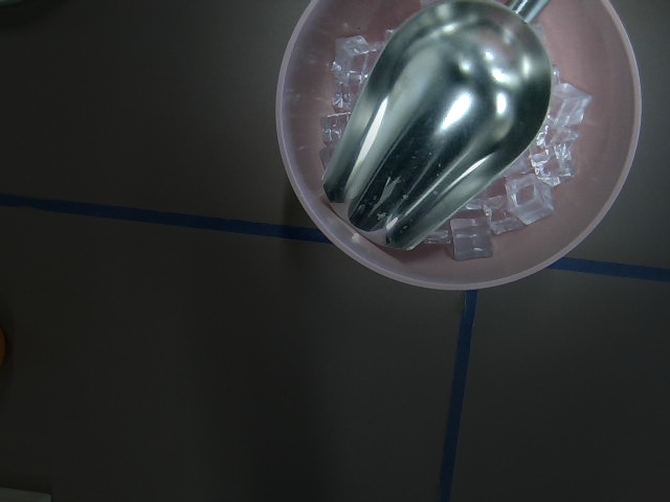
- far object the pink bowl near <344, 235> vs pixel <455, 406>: pixel <455, 406>
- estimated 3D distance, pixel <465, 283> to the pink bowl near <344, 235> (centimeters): 7.5
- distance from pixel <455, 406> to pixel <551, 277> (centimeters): 12.3
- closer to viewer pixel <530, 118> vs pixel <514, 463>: pixel <530, 118>
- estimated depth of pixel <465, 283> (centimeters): 27.6
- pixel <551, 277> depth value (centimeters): 36.5
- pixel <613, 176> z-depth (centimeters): 27.7
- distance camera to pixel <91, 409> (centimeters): 38.2
